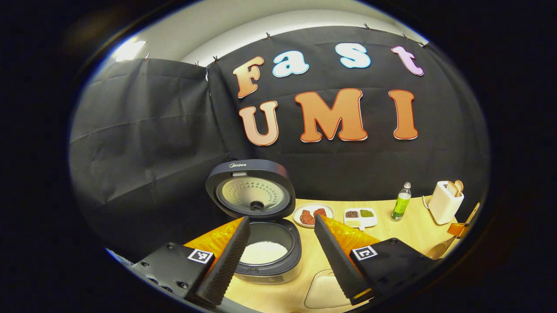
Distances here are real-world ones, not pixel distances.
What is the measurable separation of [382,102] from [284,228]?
2.388 feet

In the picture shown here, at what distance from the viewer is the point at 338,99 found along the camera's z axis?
601 millimetres

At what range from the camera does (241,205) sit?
40.4 centimetres

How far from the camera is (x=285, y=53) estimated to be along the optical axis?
0.664 m

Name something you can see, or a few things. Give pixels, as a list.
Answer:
- rice cooker (266, 258)
- spoon (437, 251)

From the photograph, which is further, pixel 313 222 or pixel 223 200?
pixel 313 222

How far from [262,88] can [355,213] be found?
3.289 ft

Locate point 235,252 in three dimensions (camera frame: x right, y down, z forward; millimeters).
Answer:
(-34, 87, 83)

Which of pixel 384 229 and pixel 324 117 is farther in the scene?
pixel 324 117

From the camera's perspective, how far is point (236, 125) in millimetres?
1105

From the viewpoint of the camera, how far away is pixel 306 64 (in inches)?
24.62

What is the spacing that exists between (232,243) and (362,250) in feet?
0.311

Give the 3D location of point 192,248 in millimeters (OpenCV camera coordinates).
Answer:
(-59, 71, 63)

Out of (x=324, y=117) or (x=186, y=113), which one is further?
(x=186, y=113)

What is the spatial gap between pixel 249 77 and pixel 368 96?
2.628 ft

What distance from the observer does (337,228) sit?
10.6 cm

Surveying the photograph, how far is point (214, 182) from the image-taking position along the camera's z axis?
0.307 m

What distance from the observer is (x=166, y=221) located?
56.0cm
